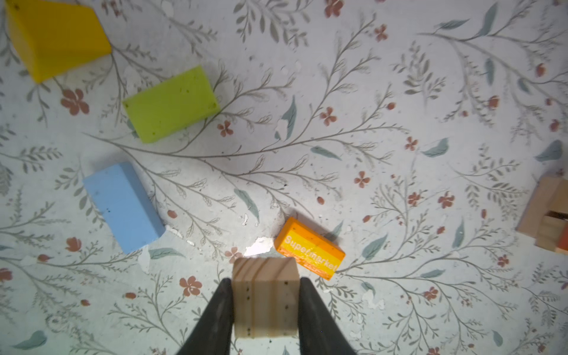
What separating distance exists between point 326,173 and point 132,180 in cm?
15.7

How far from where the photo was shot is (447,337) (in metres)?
0.223

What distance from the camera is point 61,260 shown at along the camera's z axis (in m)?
0.162

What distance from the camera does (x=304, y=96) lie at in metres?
0.165

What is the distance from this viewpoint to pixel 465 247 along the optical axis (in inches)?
8.18

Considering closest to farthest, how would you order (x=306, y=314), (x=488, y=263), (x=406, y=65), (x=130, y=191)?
(x=306, y=314) → (x=130, y=191) → (x=406, y=65) → (x=488, y=263)

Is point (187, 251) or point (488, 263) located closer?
point (187, 251)

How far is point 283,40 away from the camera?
15.7 centimetres

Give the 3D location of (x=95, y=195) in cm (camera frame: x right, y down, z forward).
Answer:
(-12.4, 1.3, 14.4)

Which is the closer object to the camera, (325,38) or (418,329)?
(325,38)

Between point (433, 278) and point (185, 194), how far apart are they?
0.261 m

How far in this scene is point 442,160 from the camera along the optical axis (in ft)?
0.621

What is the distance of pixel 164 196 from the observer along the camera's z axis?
0.164 m

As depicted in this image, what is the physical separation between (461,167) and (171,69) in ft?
0.893

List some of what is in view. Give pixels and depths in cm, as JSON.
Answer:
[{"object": "plain wooden cube", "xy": [264, 303], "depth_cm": 8.4}, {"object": "light blue block", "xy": [123, 205], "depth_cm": 14.8}, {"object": "green block", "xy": [171, 103], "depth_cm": 14.1}, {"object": "yellow block", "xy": [55, 36], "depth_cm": 12.2}, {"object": "orange cylinder", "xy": [309, 248], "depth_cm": 17.1}]

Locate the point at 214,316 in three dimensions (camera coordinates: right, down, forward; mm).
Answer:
(-19, 47, 71)

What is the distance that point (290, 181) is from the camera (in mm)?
175

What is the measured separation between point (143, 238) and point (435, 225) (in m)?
0.267
